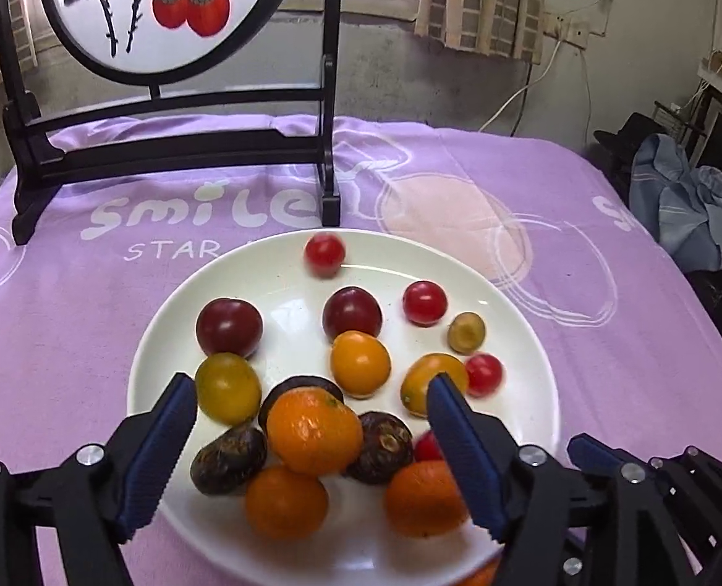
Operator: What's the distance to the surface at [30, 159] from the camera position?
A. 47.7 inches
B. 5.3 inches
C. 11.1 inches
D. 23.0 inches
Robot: C
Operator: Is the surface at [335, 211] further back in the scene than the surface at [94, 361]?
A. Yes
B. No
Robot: A
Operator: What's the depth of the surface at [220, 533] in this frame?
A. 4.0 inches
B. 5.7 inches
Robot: B
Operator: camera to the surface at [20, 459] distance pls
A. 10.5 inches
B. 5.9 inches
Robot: B
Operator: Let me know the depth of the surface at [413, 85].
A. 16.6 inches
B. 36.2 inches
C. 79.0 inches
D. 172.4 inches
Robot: B
